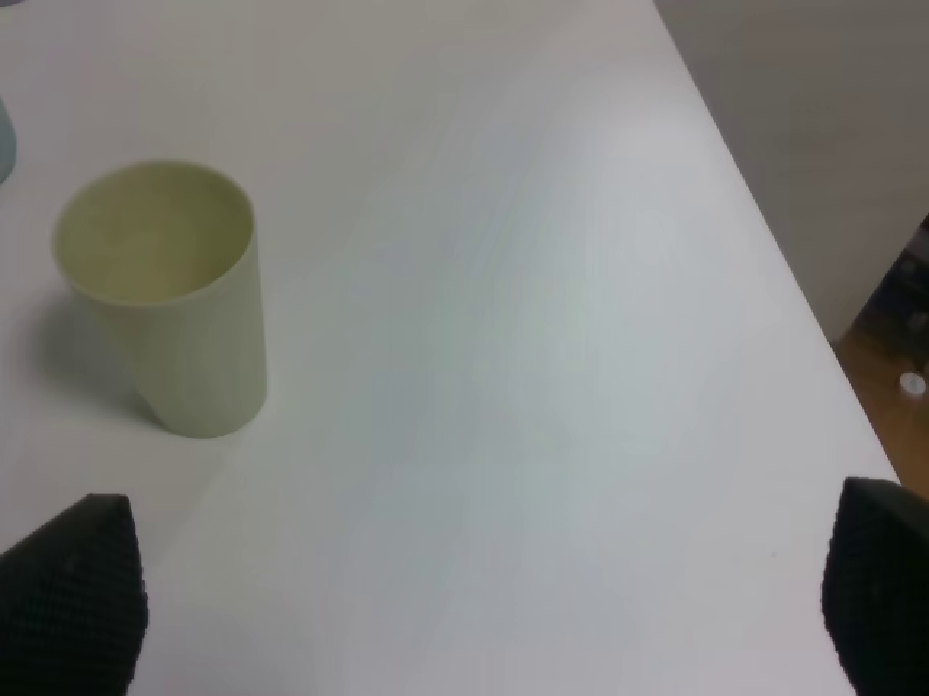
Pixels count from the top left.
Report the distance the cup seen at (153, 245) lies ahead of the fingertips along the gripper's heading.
0.246 m.
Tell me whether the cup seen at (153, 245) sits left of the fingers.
Yes.
